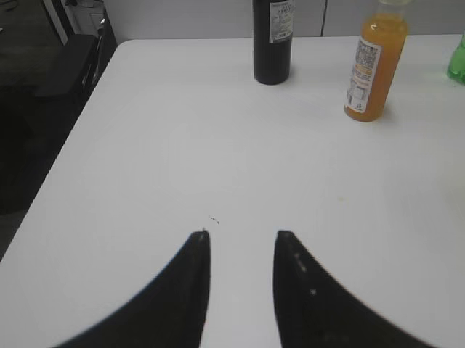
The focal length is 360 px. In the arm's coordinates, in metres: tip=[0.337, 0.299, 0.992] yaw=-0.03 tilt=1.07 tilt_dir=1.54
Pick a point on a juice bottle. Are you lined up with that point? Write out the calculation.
Juice bottle: at (385, 32)
Spot straight below the gripper: below the image
Error right in the image ≈ 0.166 m
Error up in the image ≈ 0.329 m
Image right, in the arm's axes = (cos(yaw), sin(yaw)) = (cos(-0.03), sin(-0.03)) = (1.000, -0.030)
Image up, in the arm's axes = (-sin(yaw), cos(yaw)) = (0.030, 1.000)
Move = error right × image right + error up × image up = 0.166 × (1.000, -0.030) + 0.329 × (0.030, 1.000) = (0.176, 0.324) m
Target = tip + move = (0.337, 0.299) + (0.176, 0.324) = (0.513, 0.623) m
Distance to move = √(0.176² + 0.324²) = 0.369 m
Lined up (within 0.02 m)? 0.369 ≥ 0.02, so no
